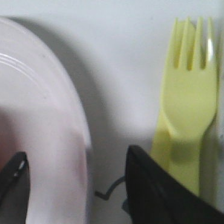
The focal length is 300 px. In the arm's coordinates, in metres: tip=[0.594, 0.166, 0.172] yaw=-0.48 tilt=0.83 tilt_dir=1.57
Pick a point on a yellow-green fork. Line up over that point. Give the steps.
Yellow-green fork: pixel (189, 103)
Going straight down, the gripper lands at: (110, 175)
Gap right in the picture ~ 0.042 m
Gap up in the picture ~ 0.028 m
Picture right, in the arm's axes = (cos(yaw), sin(yaw)) = (cos(-0.48), sin(-0.48)) = (0.887, -0.462)
Picture up, in the arm's axes = (-sin(yaw), cos(yaw)) = (0.462, 0.887)
Move = gap right * picture right + gap up * picture up = 0.042 * (0.887, -0.462) + 0.028 * (0.462, 0.887) = (0.050, 0.005) m
New position = tip + move = (0.594, 0.166) + (0.050, 0.005) = (0.644, 0.171) m
Distance to move = sqrt(0.050**2 + 0.005**2) = 0.050 m
Lined up before moving (within 0.02 m)? 0.050 >= 0.02, so no
